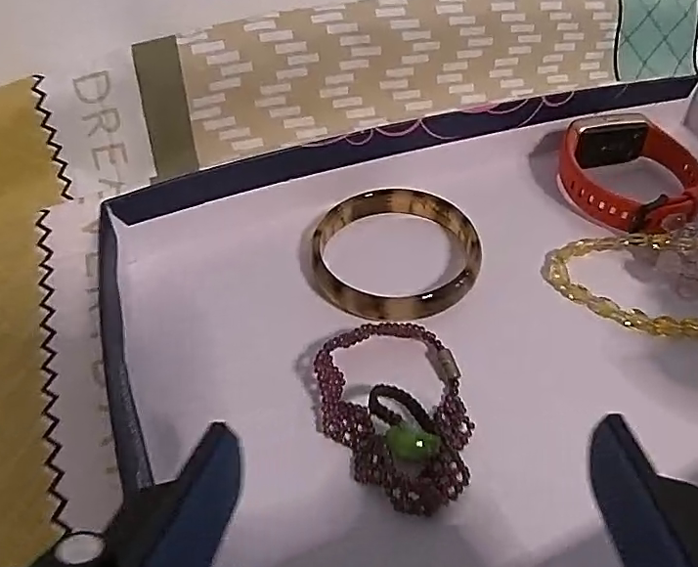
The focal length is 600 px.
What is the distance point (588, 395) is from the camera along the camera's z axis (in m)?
0.177

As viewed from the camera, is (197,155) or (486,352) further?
(197,155)

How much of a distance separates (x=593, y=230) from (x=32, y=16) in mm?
280

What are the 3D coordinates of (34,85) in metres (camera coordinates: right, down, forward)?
(-0.156, -0.095, 0.254)

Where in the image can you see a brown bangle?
(396, 263)

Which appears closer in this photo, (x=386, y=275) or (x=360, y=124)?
(x=386, y=275)

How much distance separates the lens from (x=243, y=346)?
0.196 m

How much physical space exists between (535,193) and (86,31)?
0.755 feet

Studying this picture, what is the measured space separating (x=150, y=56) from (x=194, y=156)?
5.8 cm

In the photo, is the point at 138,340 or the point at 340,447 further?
the point at 138,340

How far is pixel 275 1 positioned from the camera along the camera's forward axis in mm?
287

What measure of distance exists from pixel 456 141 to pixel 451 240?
4.9 cm

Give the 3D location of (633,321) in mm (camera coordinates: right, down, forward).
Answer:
(100, 14, 194)

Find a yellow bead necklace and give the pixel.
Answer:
(694, 302)

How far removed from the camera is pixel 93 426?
179mm

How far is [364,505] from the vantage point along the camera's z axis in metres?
0.158

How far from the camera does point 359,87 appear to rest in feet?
1.019

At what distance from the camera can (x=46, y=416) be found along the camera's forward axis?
0.595 feet

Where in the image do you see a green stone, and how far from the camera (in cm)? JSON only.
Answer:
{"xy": [401, 434], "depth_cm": 16.1}

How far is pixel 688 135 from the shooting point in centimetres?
27.7

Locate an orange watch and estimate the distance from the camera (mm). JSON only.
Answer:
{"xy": [635, 175], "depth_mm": 253}
